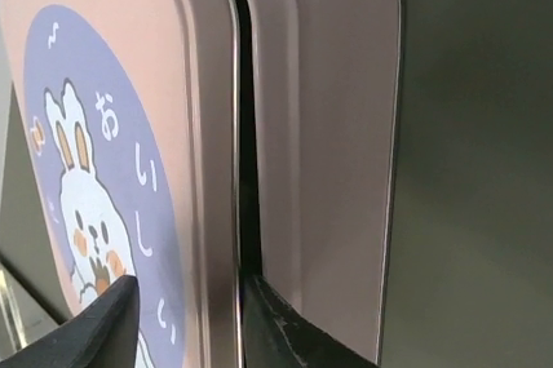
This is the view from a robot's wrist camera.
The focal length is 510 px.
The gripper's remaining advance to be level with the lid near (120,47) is 1.7 in.
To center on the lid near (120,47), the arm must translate left.
